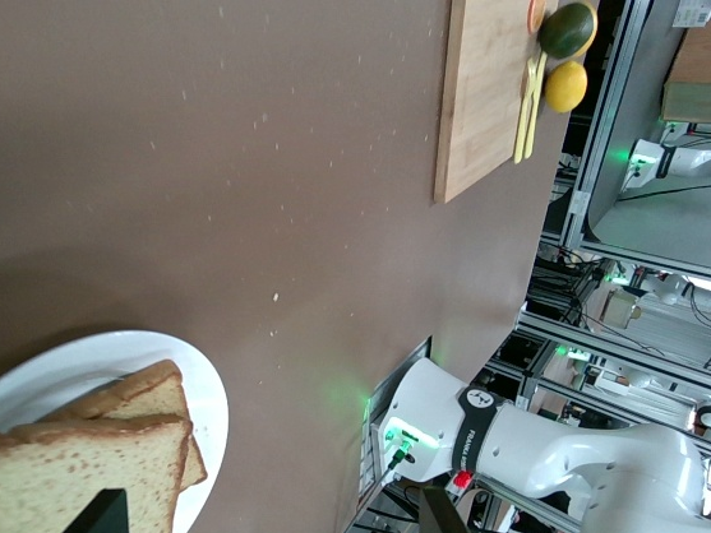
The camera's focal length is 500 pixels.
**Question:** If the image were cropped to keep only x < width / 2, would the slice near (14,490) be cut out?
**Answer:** No.

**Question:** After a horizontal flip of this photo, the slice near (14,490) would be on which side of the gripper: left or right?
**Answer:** Right.

